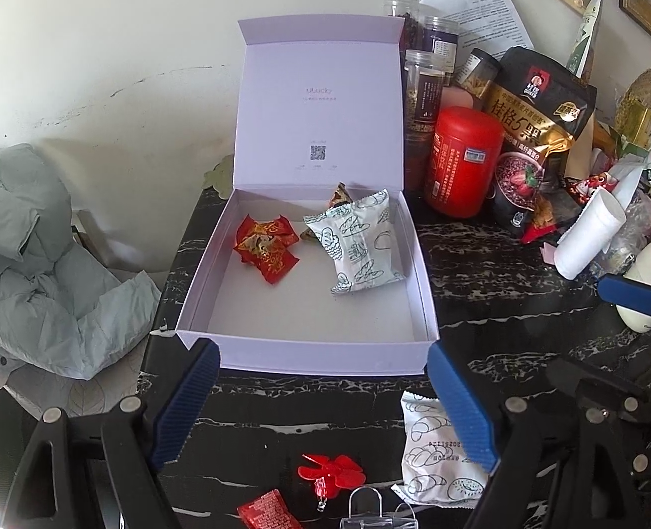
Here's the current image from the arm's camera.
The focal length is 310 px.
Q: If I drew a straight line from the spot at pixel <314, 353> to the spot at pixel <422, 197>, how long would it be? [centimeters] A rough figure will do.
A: Somewhere around 33 centimeters.
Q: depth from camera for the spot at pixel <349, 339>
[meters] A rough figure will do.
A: 0.30 meters from the camera.
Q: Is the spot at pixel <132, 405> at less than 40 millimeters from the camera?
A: Nope
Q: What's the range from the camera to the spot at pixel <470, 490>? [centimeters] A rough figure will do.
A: Depth: 16 centimeters.
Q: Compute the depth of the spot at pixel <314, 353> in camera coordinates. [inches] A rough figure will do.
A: Roughly 10 inches.
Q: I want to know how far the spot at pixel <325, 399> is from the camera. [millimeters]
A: The spot at pixel <325, 399> sits about 256 millimeters away.
